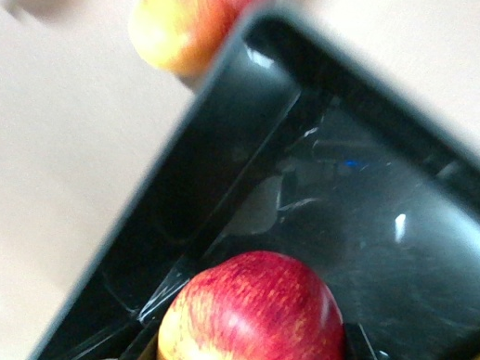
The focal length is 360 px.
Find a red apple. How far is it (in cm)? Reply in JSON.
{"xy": [250, 341], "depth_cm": 11.4}
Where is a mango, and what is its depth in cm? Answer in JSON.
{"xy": [195, 23], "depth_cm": 18.2}
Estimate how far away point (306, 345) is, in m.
0.12
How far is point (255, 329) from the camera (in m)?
0.12
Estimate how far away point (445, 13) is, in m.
0.20
